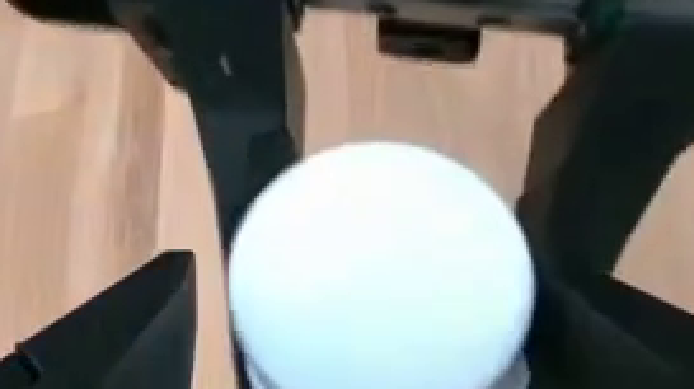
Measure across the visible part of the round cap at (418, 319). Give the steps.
True span ~ 3.1 cm
Endpoints: (232, 319), (532, 319)
Apparent span = 532 - 232 = 300 px
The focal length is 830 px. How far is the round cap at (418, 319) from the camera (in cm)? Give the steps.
Distance = focal length * true span / apparent span = 830 * 3.1 / 300 = 8.6 cm
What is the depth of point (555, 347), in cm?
9.3
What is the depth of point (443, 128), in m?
0.335
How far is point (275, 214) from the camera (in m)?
0.093
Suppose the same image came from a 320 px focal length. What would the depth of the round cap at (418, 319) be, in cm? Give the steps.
Distance = focal length * true span / apparent span = 320 * 3.1 / 300 = 3.3 cm
